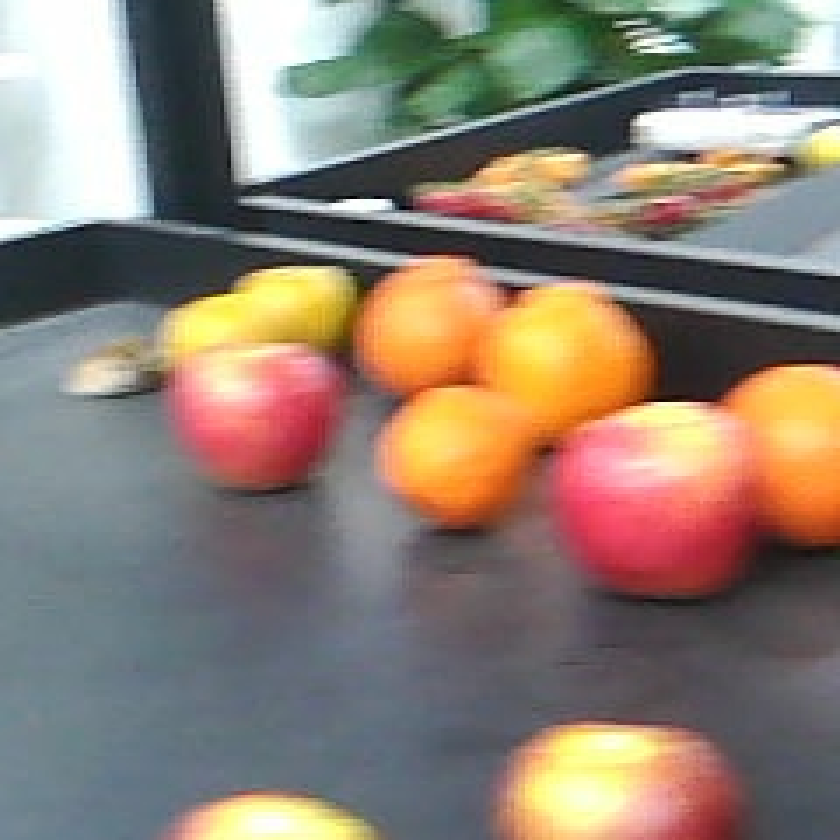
If this photo were rotated 360 degrees, which side would the pinker apple @ x=257, y=411 be on, right or left?
=> Left
In this photo, which edge of the red-and-yellow apple @ x=614, y=813 faces toward the pinker apple @ x=257, y=411: left or right?
=> Left
